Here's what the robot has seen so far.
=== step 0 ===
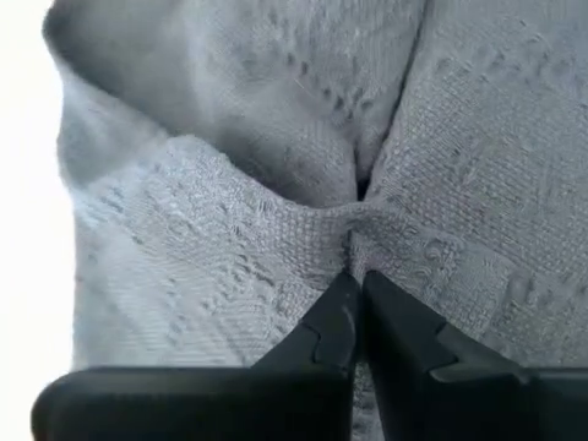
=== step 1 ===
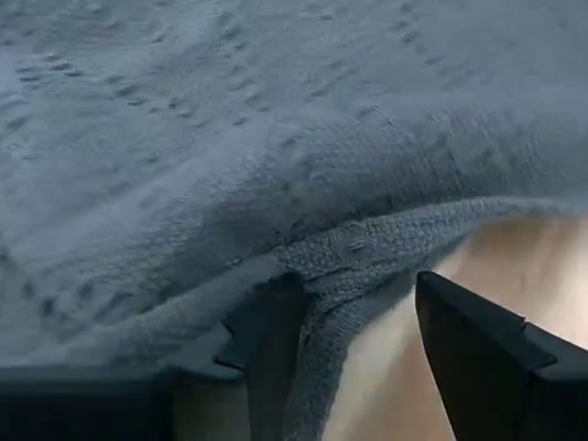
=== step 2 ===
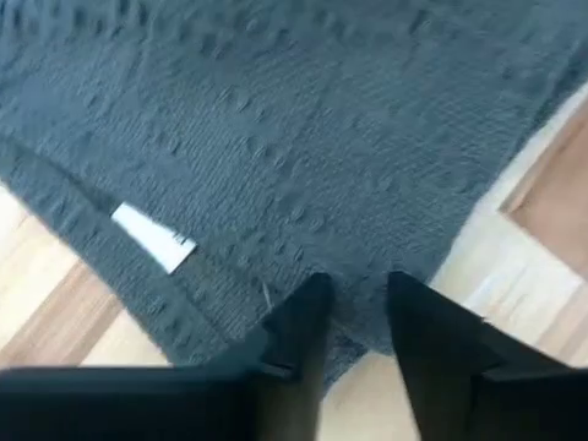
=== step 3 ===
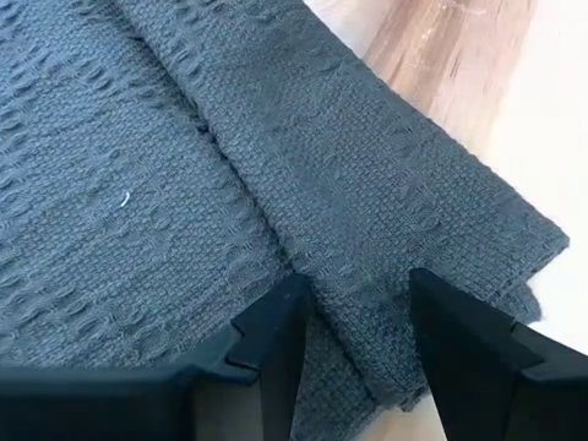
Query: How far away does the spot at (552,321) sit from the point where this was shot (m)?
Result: 0.115 metres
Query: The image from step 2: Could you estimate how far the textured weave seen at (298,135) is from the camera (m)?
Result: 0.120 metres
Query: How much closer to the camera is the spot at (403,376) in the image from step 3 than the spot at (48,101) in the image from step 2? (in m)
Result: 0.031 metres
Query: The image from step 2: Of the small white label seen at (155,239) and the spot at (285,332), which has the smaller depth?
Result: the spot at (285,332)
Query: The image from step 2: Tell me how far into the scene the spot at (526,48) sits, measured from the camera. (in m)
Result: 0.118 metres
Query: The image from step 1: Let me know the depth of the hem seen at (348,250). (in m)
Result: 0.108 metres
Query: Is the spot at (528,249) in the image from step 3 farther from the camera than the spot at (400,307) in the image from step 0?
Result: yes
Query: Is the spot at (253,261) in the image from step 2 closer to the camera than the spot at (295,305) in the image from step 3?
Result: no
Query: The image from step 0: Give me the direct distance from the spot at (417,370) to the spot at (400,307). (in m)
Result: 0.020 metres
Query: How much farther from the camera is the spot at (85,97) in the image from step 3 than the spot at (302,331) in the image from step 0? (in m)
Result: 0.074 metres
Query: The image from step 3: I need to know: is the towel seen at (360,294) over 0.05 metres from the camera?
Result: yes
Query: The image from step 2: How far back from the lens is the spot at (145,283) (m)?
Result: 0.124 metres
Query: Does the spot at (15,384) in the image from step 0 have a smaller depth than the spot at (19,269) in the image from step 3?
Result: no
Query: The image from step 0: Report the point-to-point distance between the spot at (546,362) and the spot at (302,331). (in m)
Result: 0.086 metres
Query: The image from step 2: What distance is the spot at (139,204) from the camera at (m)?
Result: 0.126 metres
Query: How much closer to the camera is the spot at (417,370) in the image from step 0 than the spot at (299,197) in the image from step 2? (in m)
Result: 0.059 metres
